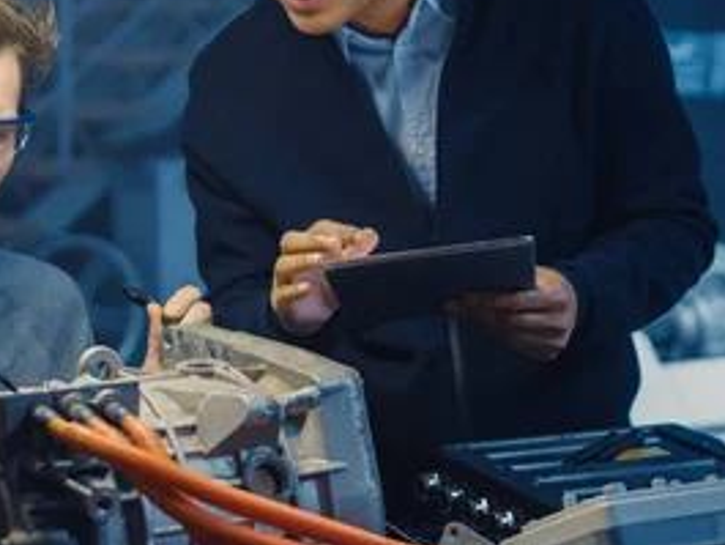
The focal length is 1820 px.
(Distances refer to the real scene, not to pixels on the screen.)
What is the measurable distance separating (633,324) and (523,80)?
0.35 m

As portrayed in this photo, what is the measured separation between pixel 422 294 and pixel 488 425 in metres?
0.67

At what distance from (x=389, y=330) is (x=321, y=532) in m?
1.03

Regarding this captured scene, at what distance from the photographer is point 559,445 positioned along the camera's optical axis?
1.68 metres

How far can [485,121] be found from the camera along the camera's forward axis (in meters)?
2.22

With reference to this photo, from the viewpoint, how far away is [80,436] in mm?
1221

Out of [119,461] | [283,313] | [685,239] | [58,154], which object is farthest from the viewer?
[58,154]

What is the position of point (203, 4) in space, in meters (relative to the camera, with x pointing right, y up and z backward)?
(-0.43, 0.73, -4.94)

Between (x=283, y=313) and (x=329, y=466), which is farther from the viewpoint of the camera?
(x=283, y=313)

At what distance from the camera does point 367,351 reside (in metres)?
2.31

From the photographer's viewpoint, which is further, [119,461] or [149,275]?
[149,275]

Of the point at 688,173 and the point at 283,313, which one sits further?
the point at 688,173

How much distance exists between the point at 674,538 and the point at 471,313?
1.75 ft

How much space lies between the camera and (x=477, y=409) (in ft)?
7.34

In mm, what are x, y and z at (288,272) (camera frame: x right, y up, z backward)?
(-73, 0, -1796)

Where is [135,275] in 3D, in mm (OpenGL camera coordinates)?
(-618, -7, -4944)

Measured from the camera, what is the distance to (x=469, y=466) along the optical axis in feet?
5.25

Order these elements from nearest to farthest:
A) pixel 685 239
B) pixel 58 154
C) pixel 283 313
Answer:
pixel 283 313, pixel 685 239, pixel 58 154

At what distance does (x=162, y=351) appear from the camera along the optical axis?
173cm

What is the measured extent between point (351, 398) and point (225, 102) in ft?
3.16

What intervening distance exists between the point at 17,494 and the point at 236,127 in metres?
1.09

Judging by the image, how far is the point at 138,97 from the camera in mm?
4928

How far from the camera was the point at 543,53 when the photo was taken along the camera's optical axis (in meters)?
2.24
